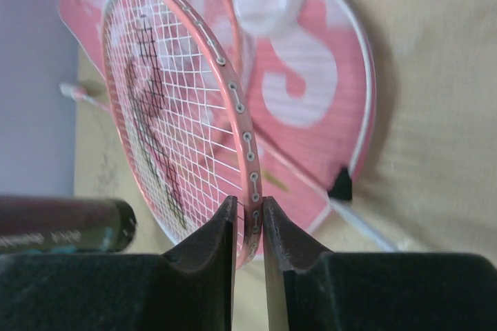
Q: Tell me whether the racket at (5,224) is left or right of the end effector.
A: Left
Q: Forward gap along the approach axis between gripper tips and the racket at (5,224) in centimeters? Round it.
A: 3 cm
